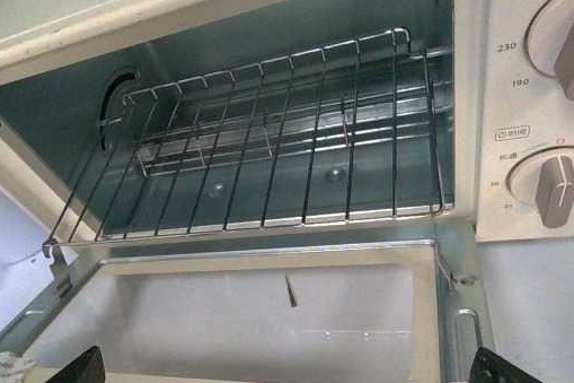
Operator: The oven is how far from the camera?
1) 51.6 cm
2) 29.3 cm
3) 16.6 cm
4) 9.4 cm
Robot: 2
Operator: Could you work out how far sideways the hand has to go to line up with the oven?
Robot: 1.8 cm to the right.
